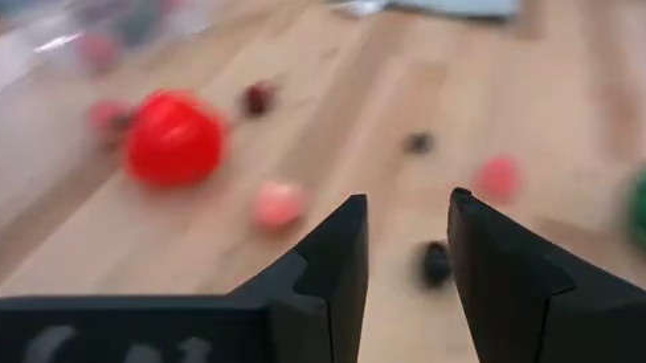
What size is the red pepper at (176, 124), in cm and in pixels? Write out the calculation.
Physical span ~ 5.7 cm
Opposite edges: (176, 92), (176, 184)
Span in pixels = 184 - 92 = 92 px
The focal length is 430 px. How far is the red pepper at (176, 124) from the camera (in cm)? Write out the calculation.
Depth = focal length * physical span / span in pixels = 430 * 5.7 / 92 = 26.6 cm
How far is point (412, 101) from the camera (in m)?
0.364
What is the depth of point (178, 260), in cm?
24.1
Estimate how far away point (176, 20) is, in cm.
38.3
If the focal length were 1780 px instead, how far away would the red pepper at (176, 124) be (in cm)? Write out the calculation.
Depth = focal length * physical span / span in pixels = 1780 * 5.7 / 92 = 110.3 cm
